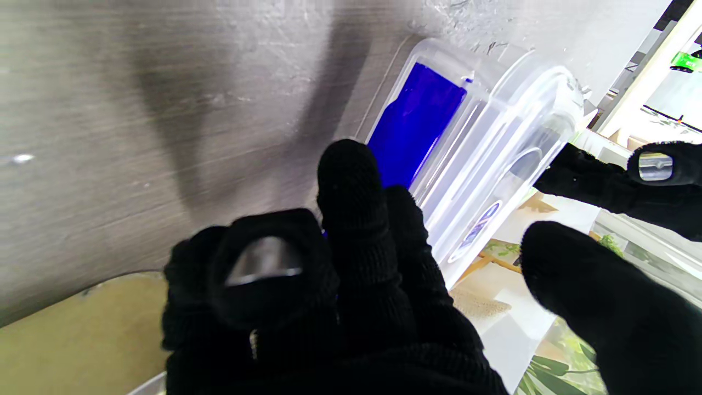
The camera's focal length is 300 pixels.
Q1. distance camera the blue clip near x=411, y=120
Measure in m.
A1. The camera is 0.15 metres from the blue clip near x=411, y=120.

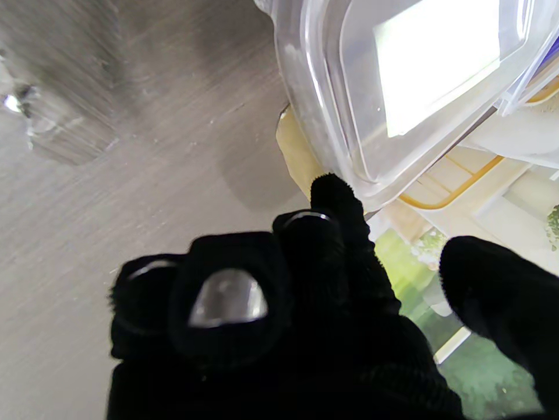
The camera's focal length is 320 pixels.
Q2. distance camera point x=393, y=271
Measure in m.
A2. The camera is 0.48 metres from point x=393, y=271.

